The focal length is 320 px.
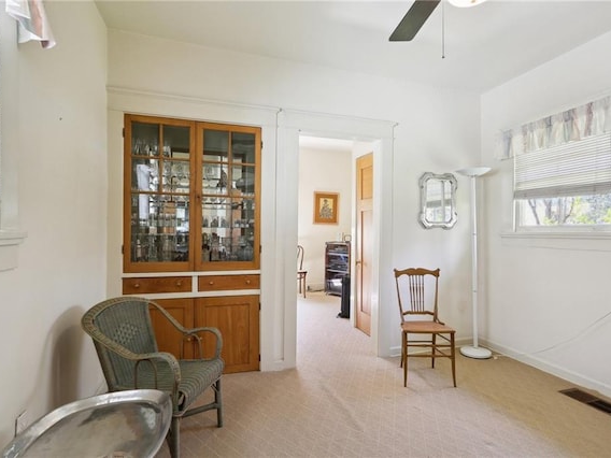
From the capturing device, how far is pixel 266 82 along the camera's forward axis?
3.11 m

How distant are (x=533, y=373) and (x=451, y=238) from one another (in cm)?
150

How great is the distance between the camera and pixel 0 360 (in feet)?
4.32

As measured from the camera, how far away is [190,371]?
2062 mm

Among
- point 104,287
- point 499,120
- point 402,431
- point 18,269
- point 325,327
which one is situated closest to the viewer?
point 18,269

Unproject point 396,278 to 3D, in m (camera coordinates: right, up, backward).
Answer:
(0.91, -0.50, -3.20)

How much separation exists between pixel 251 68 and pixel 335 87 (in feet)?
2.80

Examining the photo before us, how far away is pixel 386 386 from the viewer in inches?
110

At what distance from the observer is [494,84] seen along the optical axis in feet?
11.8

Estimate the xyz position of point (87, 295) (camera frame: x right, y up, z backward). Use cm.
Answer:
(-155, -47, -234)

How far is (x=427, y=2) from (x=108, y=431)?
8.09ft

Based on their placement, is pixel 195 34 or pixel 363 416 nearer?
pixel 363 416

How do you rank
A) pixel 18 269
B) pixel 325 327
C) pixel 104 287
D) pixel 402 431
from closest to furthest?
pixel 18 269 < pixel 402 431 < pixel 104 287 < pixel 325 327

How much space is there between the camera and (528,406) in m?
2.45

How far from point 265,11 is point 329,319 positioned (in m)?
3.93

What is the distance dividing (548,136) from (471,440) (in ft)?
9.02

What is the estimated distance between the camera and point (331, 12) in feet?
8.06

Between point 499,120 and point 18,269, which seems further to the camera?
point 499,120

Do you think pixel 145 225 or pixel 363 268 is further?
pixel 363 268

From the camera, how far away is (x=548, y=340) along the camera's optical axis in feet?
10.0

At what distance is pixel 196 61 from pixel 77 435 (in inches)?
113

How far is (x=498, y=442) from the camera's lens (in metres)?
2.04

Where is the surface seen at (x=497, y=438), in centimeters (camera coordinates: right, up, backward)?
(125, -136, -208)
